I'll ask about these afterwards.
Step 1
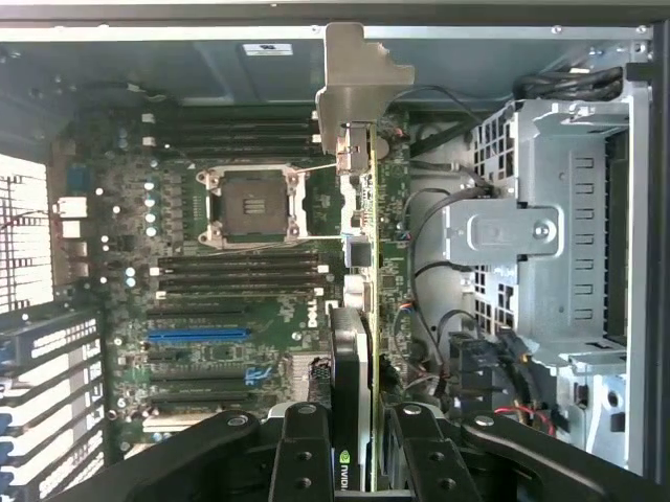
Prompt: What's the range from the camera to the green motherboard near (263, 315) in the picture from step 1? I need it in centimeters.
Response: roughly 38.2 centimetres

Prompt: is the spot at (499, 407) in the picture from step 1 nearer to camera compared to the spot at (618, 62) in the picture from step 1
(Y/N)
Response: N

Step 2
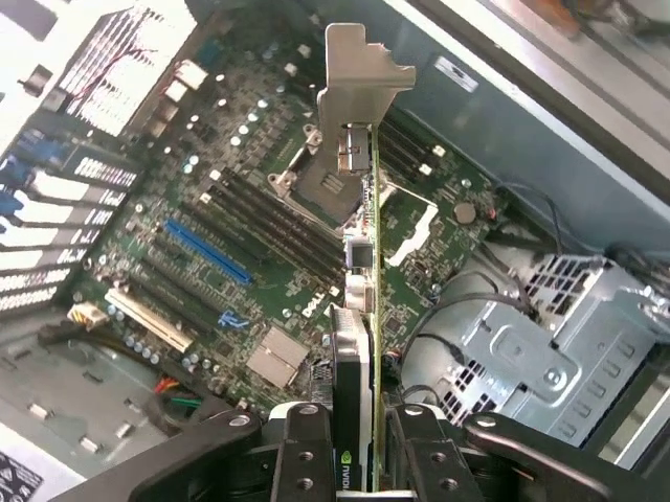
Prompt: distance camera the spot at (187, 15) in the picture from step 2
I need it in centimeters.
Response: roughly 31.8 centimetres

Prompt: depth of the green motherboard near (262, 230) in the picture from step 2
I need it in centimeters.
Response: roughly 37.6 centimetres

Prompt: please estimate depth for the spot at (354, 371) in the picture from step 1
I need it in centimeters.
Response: roughly 12.8 centimetres

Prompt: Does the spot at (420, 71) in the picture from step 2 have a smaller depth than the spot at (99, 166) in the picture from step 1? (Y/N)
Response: Y

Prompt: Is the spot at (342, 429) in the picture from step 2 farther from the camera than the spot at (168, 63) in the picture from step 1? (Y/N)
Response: N

